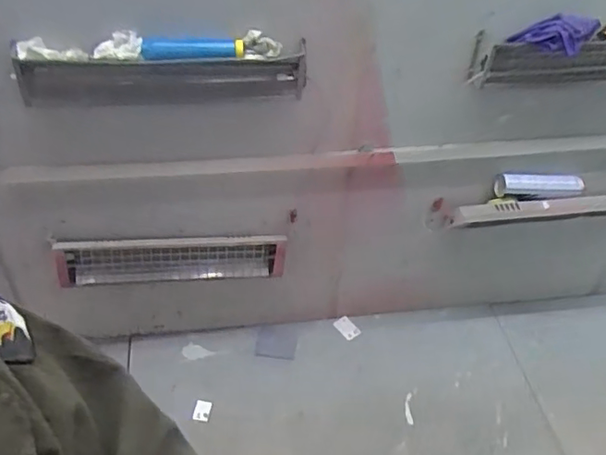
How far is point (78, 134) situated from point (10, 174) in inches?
9.23

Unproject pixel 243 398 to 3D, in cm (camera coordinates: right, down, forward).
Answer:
(-18.1, 51.8, 179.4)

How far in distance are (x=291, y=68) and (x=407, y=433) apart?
107.8 centimetres

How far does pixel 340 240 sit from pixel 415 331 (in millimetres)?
431

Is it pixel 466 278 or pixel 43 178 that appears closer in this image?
pixel 43 178

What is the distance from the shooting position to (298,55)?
133.5 cm

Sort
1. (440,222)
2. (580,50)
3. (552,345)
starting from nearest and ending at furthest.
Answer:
(580,50), (440,222), (552,345)

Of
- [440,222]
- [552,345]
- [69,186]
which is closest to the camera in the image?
[69,186]

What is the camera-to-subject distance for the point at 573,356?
1.96 metres

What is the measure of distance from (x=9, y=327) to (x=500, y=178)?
5.139 feet

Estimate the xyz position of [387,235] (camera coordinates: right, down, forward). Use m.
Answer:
(0.265, 0.025, 1.851)

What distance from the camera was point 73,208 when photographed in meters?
1.62

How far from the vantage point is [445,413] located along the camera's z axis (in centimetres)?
176.7

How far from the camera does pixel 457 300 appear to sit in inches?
82.85

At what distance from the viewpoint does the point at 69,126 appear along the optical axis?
1357mm

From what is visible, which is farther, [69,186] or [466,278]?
[466,278]

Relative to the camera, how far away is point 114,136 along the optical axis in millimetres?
1413

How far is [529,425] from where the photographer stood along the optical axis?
1749 millimetres

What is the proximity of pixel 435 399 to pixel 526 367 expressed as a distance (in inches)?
13.56

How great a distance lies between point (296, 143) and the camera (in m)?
1.55

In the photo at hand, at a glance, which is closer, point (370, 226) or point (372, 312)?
point (370, 226)

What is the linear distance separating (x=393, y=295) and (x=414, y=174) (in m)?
0.53

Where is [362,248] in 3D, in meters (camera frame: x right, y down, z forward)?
(0.191, 0.067, 1.893)
